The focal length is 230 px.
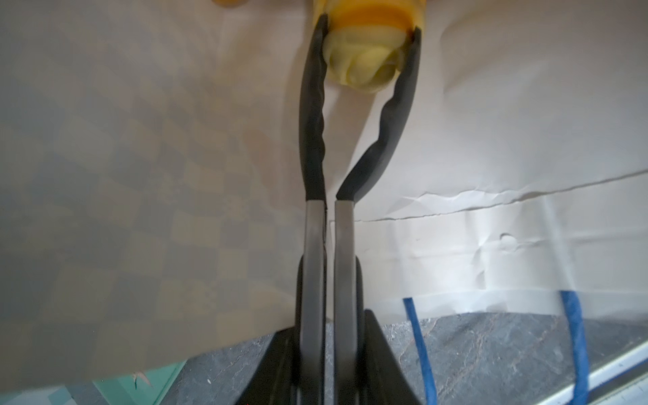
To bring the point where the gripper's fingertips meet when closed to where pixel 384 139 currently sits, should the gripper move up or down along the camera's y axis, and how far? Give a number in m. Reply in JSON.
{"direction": "up", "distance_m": 0.075}

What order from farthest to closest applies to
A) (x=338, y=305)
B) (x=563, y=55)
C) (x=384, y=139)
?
(x=563, y=55), (x=384, y=139), (x=338, y=305)

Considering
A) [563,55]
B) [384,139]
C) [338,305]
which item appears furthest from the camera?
[563,55]

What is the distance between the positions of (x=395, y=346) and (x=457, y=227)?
117mm

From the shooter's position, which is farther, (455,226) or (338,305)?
(455,226)

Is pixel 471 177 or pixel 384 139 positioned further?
pixel 471 177

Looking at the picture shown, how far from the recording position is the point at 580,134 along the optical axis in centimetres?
15.1

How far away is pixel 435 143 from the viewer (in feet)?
0.583

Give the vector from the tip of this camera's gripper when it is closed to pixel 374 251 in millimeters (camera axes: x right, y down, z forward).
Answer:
(42, -5, 109)

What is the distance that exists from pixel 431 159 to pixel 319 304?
14.8 centimetres

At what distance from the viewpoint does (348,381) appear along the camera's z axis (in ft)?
0.206

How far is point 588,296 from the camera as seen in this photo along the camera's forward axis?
0.160 meters

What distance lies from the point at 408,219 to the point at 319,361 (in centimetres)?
14.5

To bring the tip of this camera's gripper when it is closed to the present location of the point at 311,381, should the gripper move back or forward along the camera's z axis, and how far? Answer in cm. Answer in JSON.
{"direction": "back", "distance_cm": 2.8}

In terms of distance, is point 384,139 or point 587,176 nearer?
point 384,139

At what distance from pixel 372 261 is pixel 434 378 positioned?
0.362 ft

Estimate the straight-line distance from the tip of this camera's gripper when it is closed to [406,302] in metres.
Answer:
0.132

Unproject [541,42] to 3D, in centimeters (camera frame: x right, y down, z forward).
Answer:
(14.3, -9.6, 15.1)

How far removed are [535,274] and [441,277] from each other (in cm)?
6.3

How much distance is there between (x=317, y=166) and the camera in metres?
0.098

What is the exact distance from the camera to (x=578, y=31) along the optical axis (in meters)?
0.145

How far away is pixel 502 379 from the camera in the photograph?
18.4 centimetres

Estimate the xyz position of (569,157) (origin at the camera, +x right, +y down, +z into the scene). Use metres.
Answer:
(0.164, -0.024, 0.154)

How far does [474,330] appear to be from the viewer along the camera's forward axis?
0.186 m

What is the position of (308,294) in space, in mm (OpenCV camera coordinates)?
(-7, 31, 76)

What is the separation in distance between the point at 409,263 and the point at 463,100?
5.01 inches

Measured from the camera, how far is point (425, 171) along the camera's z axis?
0.182 metres
